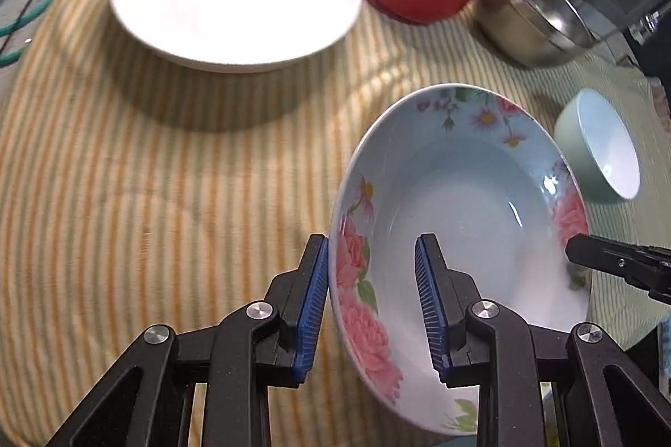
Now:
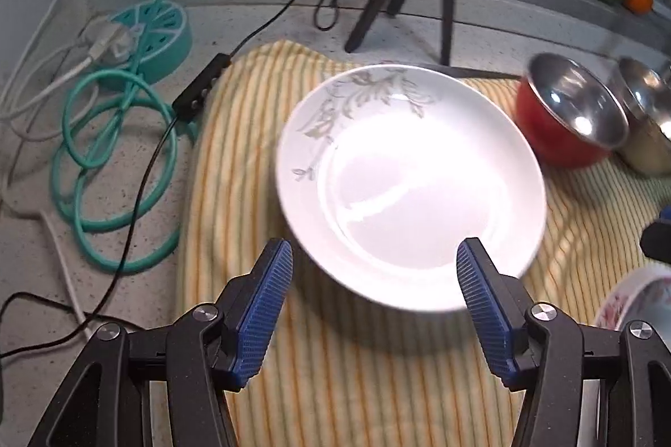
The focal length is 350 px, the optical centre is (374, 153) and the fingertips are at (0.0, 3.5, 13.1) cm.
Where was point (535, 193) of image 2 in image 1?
[348, 9]
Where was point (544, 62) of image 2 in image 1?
out of view
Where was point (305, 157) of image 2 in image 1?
out of view
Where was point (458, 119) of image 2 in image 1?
out of view
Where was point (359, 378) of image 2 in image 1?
[126, 140]
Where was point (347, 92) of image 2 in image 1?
out of view
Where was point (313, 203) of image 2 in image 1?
out of view
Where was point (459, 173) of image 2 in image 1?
out of view
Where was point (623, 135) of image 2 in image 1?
out of view
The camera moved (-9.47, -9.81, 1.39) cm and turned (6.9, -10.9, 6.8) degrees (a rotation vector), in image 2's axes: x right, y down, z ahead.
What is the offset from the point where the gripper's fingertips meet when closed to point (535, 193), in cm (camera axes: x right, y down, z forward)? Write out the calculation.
In image 1: (348, 9)
Lens distortion: too large to triangulate
Depth ~ 22.2 cm
Right of the camera ~ 11.1 cm
Down from the camera ~ 2.8 cm
Offset = (right, down, depth) - fingertips = (11.1, 2.8, 22.2) - (0.0, 3.5, 13.1) = (11.1, -0.7, 9.1) cm
Between the fingers? no
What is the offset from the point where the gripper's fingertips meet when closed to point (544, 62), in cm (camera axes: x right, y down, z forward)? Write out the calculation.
In image 1: out of view, so can't triangulate
Depth ~ 28.0 cm
Right of the camera ~ 15.2 cm
Down from the camera ~ -8.2 cm
Offset = (right, down, depth) - fingertips = (15.2, -8.2, 28.0) - (0.0, 3.5, 13.1) = (15.2, -11.7, 14.9) cm
Between the fingers? no
